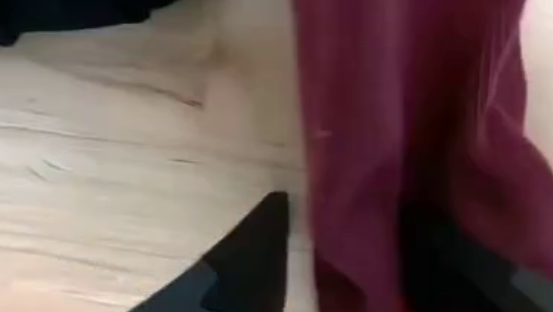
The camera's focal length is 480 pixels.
What's the distance between the spot at (190, 33) and the spot at (92, 80) in m? Roughly is fine.
~0.02 metres

What's the distance between the spot at (24, 87) and the spot at (212, 213) in m? Roughly is fine.
~0.05 metres

What's the distance between the spot at (300, 130) and the spot at (377, 76) in m? Roughly is fine.
~0.02 metres

Find the depth of the spot at (92, 80). Use m. Roughly is fine.
~0.10 metres

Depth to the spot at (431, 42), please. Use m. Roughly is fine.
~0.10 metres

What's the depth of the spot at (377, 76) in this frame in m? Roughly is fine.
~0.10 metres

